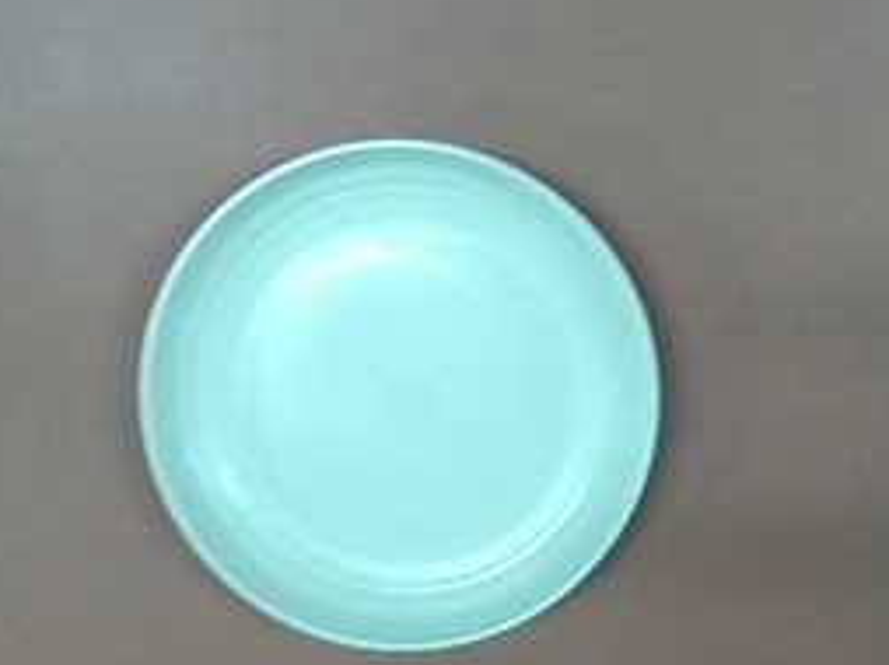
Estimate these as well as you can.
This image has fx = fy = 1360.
Looking at the picture, what's the actual width of the plate? I need it in cm. Round it.
20

What's the depth to the plate? I need it in cm. Round it.
54

